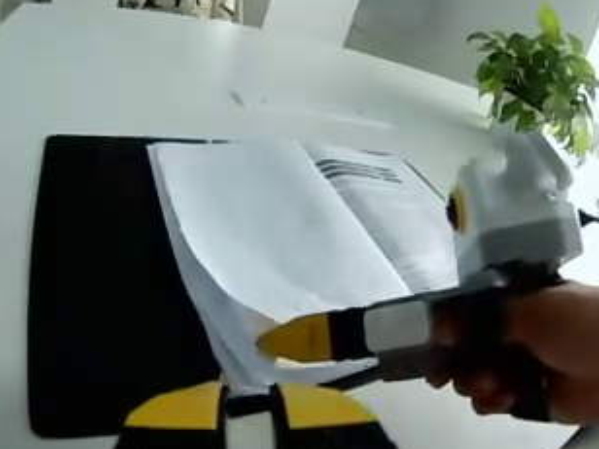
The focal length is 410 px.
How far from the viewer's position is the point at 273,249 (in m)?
0.345

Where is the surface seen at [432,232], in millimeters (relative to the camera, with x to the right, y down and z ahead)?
(151, 10, 448)

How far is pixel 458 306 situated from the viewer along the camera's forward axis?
181 mm

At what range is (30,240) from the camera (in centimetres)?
26.3

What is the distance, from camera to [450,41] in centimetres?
282.6

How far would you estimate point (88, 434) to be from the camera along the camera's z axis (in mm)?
179

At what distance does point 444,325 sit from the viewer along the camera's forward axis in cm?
18.2

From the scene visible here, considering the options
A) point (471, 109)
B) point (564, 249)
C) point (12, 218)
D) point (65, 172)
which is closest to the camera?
point (564, 249)

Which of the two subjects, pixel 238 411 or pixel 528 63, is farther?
pixel 528 63

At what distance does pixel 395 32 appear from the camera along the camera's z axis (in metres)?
3.234

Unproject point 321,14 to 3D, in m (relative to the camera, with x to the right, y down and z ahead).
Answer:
(0.209, -1.613, 2.881)

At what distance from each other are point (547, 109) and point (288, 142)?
0.638 metres

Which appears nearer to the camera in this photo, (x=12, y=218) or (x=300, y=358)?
(x=300, y=358)

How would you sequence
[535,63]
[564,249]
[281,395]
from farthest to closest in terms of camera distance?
[535,63]
[564,249]
[281,395]

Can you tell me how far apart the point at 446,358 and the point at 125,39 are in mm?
769

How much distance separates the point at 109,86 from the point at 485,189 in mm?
505

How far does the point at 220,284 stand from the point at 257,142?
24.4 cm

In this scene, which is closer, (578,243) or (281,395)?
(281,395)

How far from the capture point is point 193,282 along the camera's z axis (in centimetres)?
29.0

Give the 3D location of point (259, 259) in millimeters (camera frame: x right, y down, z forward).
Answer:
(-32, 28, 331)

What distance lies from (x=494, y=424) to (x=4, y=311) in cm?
36.4

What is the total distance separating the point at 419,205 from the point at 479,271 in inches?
12.25

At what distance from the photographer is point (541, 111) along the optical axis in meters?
0.816
